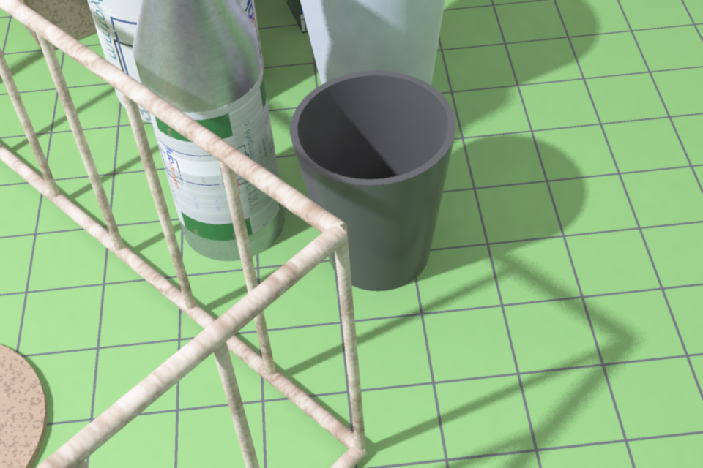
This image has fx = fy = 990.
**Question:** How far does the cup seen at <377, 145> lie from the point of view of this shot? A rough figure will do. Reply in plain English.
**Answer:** 18 in.

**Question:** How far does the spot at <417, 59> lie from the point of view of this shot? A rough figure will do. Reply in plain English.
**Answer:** About 19 in.

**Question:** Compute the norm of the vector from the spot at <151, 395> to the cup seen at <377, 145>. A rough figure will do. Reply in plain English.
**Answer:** Close to 8 in.

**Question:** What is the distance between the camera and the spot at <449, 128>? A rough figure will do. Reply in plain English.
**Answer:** The spot at <449, 128> sits about 16 in away.

